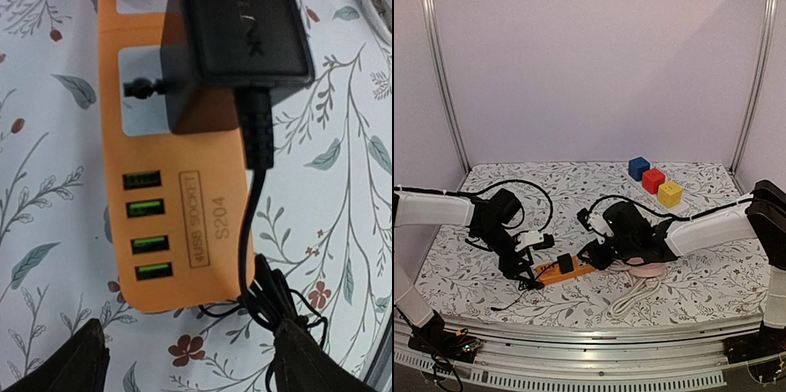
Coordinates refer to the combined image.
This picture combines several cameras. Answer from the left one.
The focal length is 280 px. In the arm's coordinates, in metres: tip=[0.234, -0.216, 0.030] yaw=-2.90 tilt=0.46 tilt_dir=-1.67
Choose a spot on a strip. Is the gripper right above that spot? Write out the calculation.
Strip: pixel (176, 205)
Going straight down, the gripper lands at: (179, 303)
Offset right in the image ~ -0.006 m
Offset up in the image ~ 0.049 m
Image right, in the arm's axes = (cos(yaw), sin(yaw)) = (cos(-2.90), sin(-2.90)) = (-0.971, -0.239)
Image up, in the arm's axes = (-sin(yaw), cos(yaw)) = (0.239, -0.971)
Move = offset right * image right + offset up * image up = -0.006 * (-0.971, -0.239) + 0.049 * (0.239, -0.971) = (0.018, -0.046) m
Goal = tip + move = (0.234, -0.216) + (0.018, -0.046) = (0.252, -0.262) m
Length of the move = sqrt(0.018**2 + (-0.046)**2) = 0.049 m
Lined up (within 0.02 m)? 0.049 >= 0.02, so no
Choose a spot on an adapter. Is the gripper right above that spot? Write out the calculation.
Adapter: pixel (234, 42)
Going straight down, the gripper lands at: (179, 303)
Offset right in the image ~ 0.000 m
Offset up in the image ~ 0.080 m
Image right, in the arm's axes = (cos(yaw), sin(yaw)) = (cos(-2.90), sin(-2.90)) = (-0.971, -0.239)
Image up, in the arm's axes = (-sin(yaw), cos(yaw)) = (0.239, -0.971)
Move = offset right * image right + offset up * image up = 0.000 * (-0.971, -0.239) + 0.080 * (0.239, -0.971) = (0.019, -0.078) m
Goal = tip + move = (0.234, -0.216) + (0.019, -0.078) = (0.253, -0.294) m
Length of the move = sqrt(0.019**2 + (-0.078)**2) = 0.080 m
Lined up (within 0.02 m)? 0.080 >= 0.02, so no
